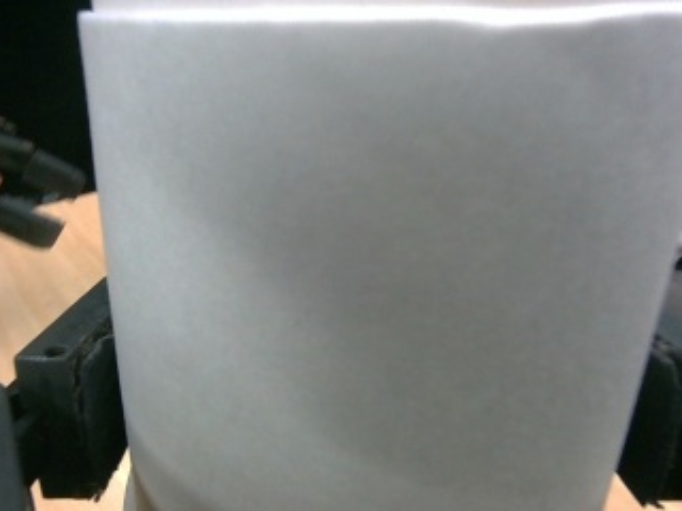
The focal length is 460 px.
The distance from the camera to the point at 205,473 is 6.0 centimetres.
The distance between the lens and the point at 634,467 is 7.7 centimetres.
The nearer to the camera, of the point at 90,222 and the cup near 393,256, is the cup near 393,256.
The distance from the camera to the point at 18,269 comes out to 41.3 centimetres.
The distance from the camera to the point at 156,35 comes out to 4.4 centimetres.
